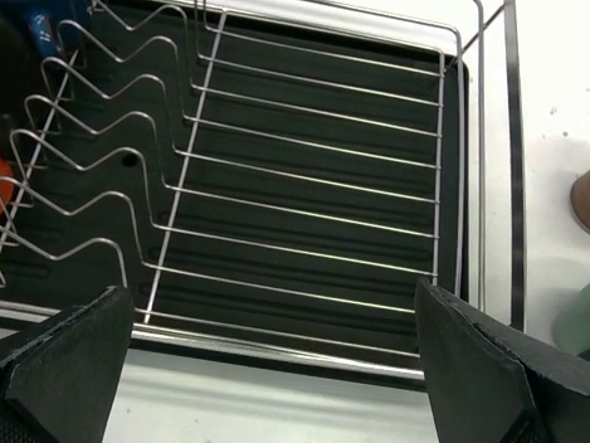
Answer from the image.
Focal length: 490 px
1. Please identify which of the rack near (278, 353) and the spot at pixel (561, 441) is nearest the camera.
spot at pixel (561, 441)
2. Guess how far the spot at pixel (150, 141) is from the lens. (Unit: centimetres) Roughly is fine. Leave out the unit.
41
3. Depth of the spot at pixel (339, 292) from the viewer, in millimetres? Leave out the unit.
367
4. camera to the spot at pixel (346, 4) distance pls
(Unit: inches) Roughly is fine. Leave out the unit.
20
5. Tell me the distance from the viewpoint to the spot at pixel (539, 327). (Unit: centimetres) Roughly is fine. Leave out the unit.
40
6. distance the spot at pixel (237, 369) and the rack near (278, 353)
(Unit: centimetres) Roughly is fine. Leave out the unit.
8
